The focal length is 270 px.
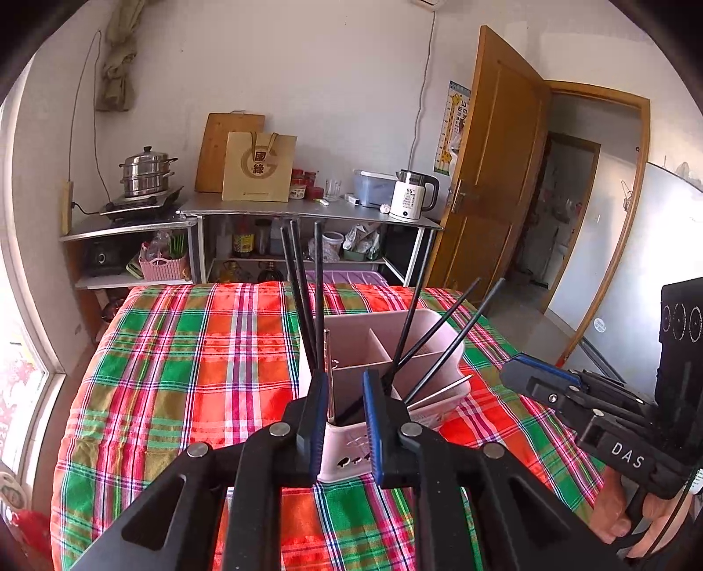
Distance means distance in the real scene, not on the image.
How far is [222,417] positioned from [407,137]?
166.4 centimetres

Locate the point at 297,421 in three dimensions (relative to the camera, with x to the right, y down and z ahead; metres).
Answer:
(-0.017, 0.038, 0.085)

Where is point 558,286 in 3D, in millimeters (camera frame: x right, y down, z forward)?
(2222, -228, 2215)

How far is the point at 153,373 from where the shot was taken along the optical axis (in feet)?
0.947

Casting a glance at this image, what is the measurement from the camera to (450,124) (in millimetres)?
1362

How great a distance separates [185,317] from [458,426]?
1.480ft

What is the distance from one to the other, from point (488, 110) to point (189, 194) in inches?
64.04

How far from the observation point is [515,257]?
291.2 cm

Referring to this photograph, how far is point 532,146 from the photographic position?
1195mm

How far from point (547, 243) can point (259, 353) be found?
4089 millimetres

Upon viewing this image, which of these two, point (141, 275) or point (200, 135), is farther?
point (200, 135)

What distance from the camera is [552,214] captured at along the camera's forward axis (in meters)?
2.776

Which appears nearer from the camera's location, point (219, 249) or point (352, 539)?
point (352, 539)

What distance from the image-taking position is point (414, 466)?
0.067m

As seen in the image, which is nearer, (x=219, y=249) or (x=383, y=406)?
(x=383, y=406)

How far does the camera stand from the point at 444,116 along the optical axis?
132.9 cm

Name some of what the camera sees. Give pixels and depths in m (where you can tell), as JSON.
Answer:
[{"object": "plaid-covered worktop", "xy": [188, 372], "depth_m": 0.307}, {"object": "pink utensil holder", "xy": [387, 352]}, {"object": "thin metal utensil", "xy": [330, 382]}]

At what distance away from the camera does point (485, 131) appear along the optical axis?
40.39 inches
